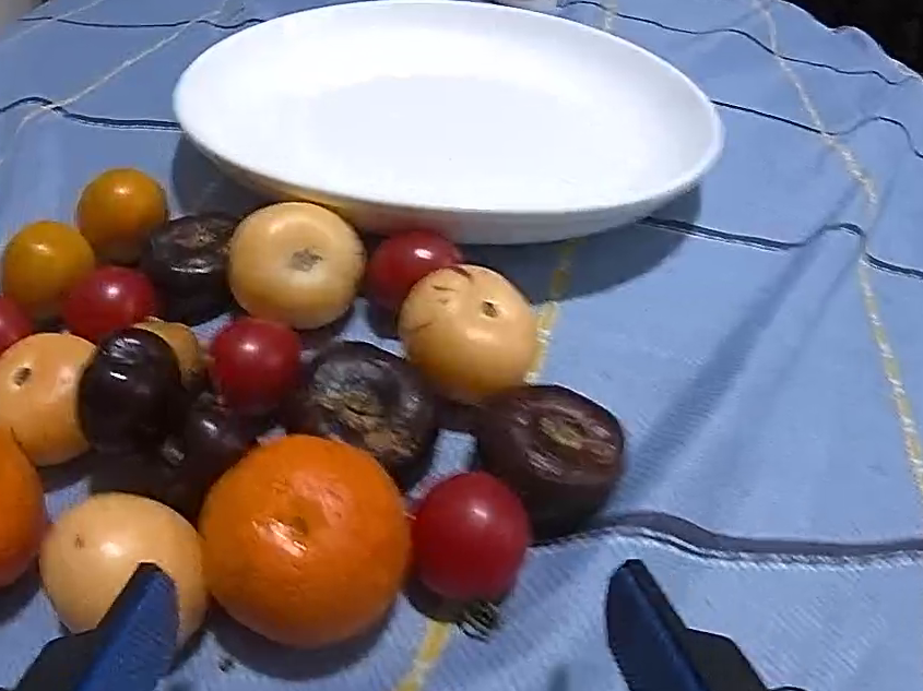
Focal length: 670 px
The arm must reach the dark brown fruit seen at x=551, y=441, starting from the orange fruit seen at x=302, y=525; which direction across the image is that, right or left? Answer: Right
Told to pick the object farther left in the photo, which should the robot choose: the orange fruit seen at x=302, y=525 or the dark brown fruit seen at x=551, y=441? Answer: The orange fruit
